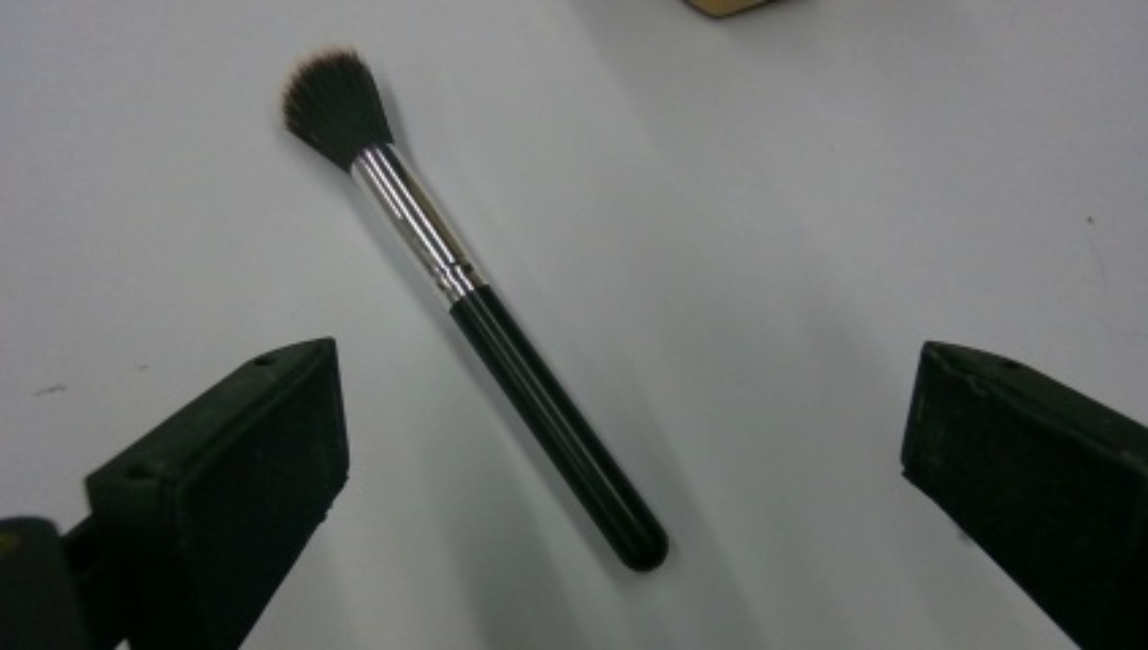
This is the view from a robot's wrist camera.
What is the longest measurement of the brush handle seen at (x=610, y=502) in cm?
7.3 centimetres
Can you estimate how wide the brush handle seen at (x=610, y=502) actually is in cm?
1.0 centimetres
